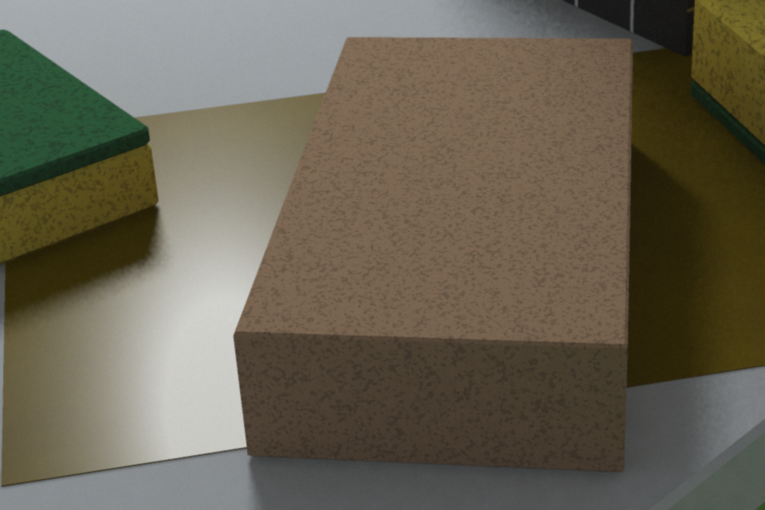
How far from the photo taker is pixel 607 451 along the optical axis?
41.3 cm

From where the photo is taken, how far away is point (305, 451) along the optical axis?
42.7 cm

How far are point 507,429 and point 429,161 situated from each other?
10.1 centimetres

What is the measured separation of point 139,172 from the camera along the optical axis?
53.8 centimetres

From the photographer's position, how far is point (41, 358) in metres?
0.476

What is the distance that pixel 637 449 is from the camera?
42.6 centimetres

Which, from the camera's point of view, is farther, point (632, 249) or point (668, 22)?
point (668, 22)

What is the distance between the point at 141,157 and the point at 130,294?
0.055 metres

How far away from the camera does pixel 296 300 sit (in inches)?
16.60

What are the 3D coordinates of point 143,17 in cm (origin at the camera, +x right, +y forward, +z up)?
(-10.2, 69.4, 10.1)

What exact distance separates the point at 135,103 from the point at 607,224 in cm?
23.9

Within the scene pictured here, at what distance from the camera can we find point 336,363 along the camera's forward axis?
41.1 centimetres

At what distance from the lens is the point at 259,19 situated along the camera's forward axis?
2.247 ft

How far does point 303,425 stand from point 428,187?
86mm

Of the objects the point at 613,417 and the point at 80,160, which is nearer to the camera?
the point at 613,417

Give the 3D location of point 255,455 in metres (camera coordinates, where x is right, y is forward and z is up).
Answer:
(-0.033, 0.430, -0.053)
